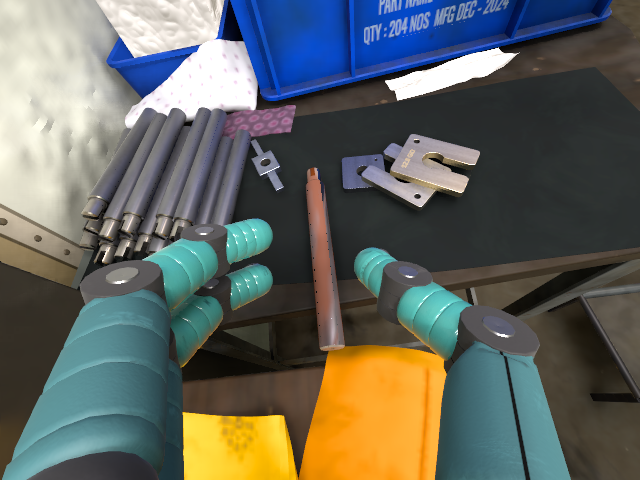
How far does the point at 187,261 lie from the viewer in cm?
8.5

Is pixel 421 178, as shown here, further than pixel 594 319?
No

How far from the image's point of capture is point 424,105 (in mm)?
281

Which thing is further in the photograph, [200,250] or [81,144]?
[81,144]

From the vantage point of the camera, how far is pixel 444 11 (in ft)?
0.90

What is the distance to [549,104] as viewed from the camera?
259 millimetres

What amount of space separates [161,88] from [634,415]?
1063 millimetres

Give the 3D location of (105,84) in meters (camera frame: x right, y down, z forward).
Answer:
(-0.232, -0.168, 0.296)

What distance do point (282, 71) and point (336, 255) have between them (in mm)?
218

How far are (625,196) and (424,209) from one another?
0.14 m

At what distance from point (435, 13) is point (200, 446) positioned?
0.43m

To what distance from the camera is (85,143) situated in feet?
0.85

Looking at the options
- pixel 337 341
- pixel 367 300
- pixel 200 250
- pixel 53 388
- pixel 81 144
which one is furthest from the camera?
pixel 81 144

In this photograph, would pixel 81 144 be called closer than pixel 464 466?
No

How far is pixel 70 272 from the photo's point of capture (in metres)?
0.23

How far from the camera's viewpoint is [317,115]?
0.30 meters

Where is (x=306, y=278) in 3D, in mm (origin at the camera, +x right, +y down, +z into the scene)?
(-10, 29, 206)

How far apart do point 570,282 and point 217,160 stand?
41.5cm

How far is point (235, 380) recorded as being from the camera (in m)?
0.21

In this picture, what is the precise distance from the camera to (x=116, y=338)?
51 mm

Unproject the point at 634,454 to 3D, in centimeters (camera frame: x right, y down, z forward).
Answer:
(64.6, 44.1, 56.2)

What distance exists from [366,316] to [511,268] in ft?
2.00

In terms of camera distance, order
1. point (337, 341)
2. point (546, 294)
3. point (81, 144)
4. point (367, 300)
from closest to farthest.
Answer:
point (337, 341)
point (367, 300)
point (81, 144)
point (546, 294)
